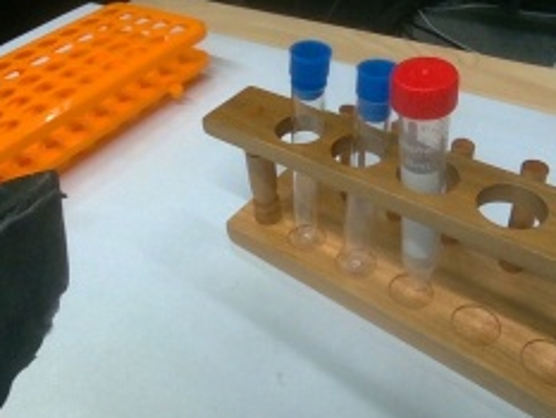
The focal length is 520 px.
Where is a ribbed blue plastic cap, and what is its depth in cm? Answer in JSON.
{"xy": [309, 51], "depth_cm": 19.7}
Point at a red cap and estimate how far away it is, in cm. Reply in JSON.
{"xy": [423, 75], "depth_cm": 16.0}
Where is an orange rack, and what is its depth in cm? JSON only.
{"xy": [27, 111], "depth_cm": 34.8}
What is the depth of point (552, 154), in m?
0.320
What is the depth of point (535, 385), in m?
0.198
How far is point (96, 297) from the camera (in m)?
0.276
